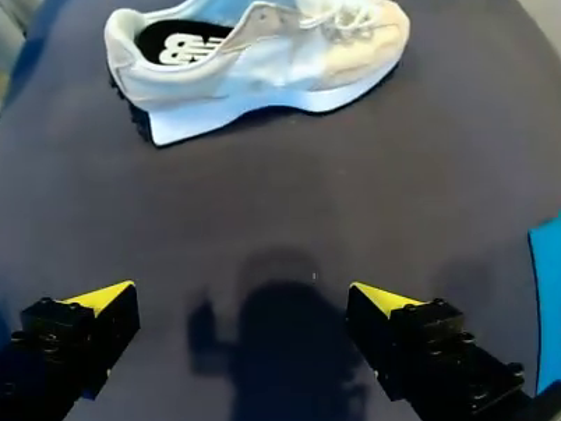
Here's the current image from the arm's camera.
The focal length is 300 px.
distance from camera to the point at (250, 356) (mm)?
I'd say 217 mm.
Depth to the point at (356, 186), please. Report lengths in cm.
About 24.7 cm.
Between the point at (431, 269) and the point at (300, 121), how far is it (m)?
About 0.179 m, straight-line.
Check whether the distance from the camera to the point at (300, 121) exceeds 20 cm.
Yes
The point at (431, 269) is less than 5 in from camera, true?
No
